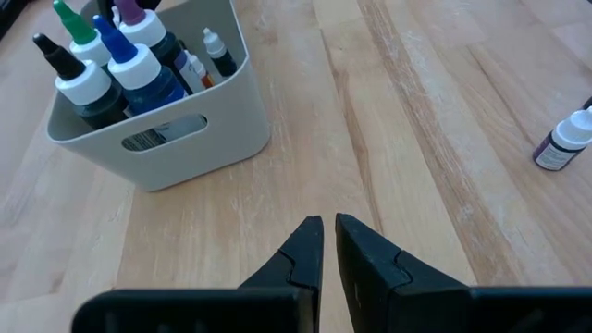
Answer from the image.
- To reach the white cap at <83, 89>, which way would the small bottle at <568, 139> need to slide across the image, right or left?
- left
- Can you tell me whether the gripper should move up or down in the image to get away from the small bottle?
- down
- Suppose the gripper extends 30 millimetres forward. Do the fingertips end up short of the point level with the small bottle? True or false?
- true
- In this photo, which way must the small bottle travel vertically to reach the white cap at <83, 89>: up or down?
- up
- Would the fingertips go beyond being level with the white cap at <83, 89> if the gripper moved 60 millimetres the way it points? True or false?
- false
